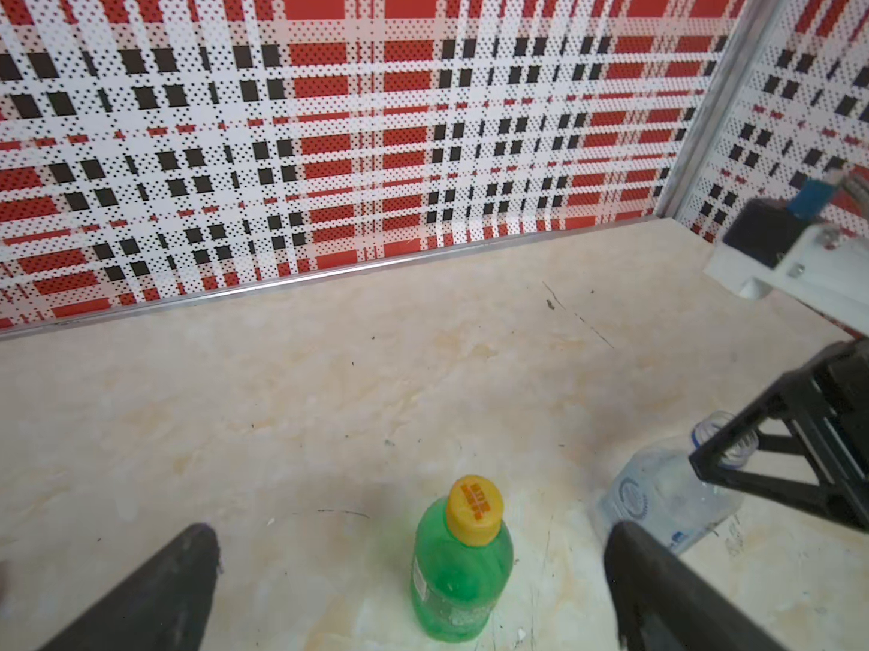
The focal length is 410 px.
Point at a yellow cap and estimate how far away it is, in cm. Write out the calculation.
Location: (476, 498)
Opposite edges: (447, 507), (502, 514)
Size in pixels = √((502 - 447)² + (514 - 507)²) = 55 px
Real size ≈ 2.9 cm
Depth = focal length · real size / size in pixels = 410 · 2.9 / 55 = 21.6 cm
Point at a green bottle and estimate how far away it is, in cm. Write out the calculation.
Location: (464, 551)
Opposite edges: (414, 557), (513, 560)
Size in pixels = √((513 - 414)² + (560 - 557)²) = 99 px
Real size ≈ 6.0 cm
Depth = focal length · real size / size in pixels = 410 · 6.0 / 99 = 24.8 cm
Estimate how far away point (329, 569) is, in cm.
33.5
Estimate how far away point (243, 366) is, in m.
0.487
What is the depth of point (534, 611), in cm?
32.0
